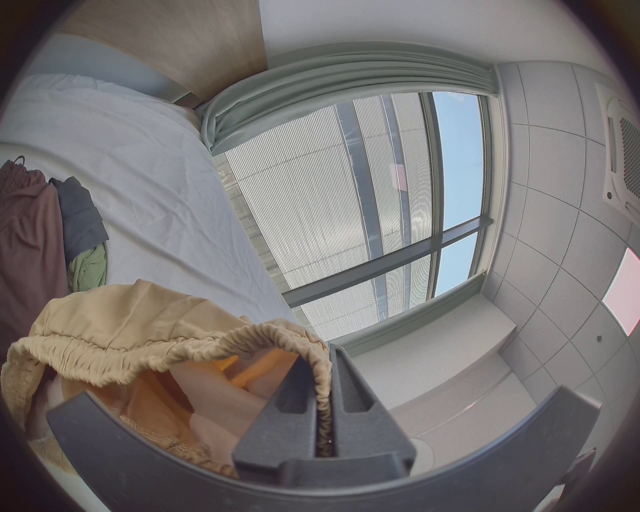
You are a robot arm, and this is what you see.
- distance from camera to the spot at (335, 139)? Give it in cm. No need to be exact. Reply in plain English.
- Relative to the camera, the spot at (335, 139) sits at a depth of 101 cm.
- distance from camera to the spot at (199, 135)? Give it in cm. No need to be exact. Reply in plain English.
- Relative to the camera, the spot at (199, 135) sits at a depth of 69 cm.
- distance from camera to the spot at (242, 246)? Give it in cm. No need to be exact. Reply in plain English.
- Relative to the camera, the spot at (242, 246) sits at a depth of 97 cm.
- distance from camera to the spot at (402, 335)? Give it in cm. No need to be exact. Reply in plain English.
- Relative to the camera, the spot at (402, 335) sits at a depth of 200 cm.
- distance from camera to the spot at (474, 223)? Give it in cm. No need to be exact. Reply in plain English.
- Relative to the camera, the spot at (474, 223) sits at a depth of 162 cm.
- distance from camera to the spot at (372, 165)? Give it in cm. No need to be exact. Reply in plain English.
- Relative to the camera, the spot at (372, 165) sits at a depth of 115 cm.
